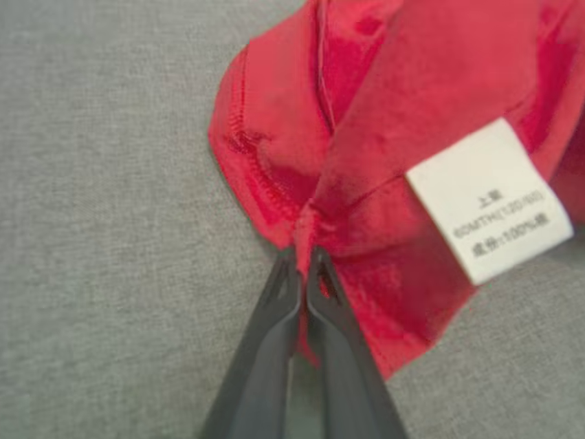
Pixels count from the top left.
So how far away from us is the white care label located at [489, 199] in this picture, in centimetres? No need to be exact. Just the number.
8
